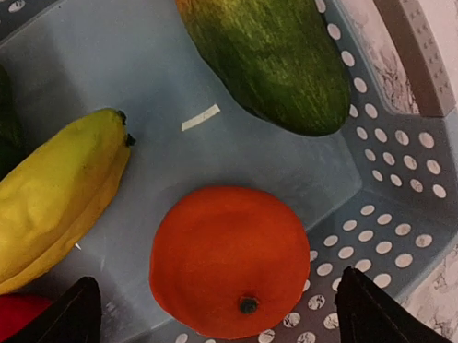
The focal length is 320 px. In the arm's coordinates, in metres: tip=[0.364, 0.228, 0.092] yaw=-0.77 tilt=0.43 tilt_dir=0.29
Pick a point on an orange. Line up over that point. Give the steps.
Orange: pixel (230, 266)
Where the gripper would land: (204, 267)
Offset right in the image ≈ 0.011 m
Offset up in the image ≈ 0.000 m
Image right, in the arm's axes = (cos(yaw), sin(yaw)) = (cos(-0.77), sin(-0.77)) = (0.718, -0.696)
Image up, in the arm's axes = (-sin(yaw), cos(yaw)) = (0.696, 0.718)
Move = offset right * image right + offset up * image up = 0.011 * (0.718, -0.696) + 0.000 * (0.696, 0.718) = (0.008, -0.008) m
Target = tip + move = (0.364, 0.228) + (0.008, -0.008) = (0.372, 0.220) m
Length of the move = sqrt(0.008^2 + (-0.008)^2) = 0.011 m
Already lined up (within 0.02 m)? 0.011 < 0.02, so yes
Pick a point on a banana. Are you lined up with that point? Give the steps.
Banana: pixel (28, 224)
Where the gripper would land: (204, 267)
Offset right in the image ≈ -0.064 m
Offset up in the image ≈ 0.020 m
Image right, in the arm's axes = (cos(yaw), sin(yaw)) = (cos(-0.77), sin(-0.77)) = (0.718, -0.696)
Image up, in the arm's axes = (-sin(yaw), cos(yaw)) = (0.696, 0.718)
Move = offset right * image right + offset up * image up = -0.064 * (0.718, -0.696) + 0.020 * (0.696, 0.718) = (-0.032, 0.059) m
Target = tip + move = (0.364, 0.228) + (-0.032, 0.059) = (0.332, 0.287) m
Length of the move = sqrt((-0.032)^2 + 0.059^2) = 0.067 m
Lined up (within 0.02 m)? 0.067 >= 0.02, so no
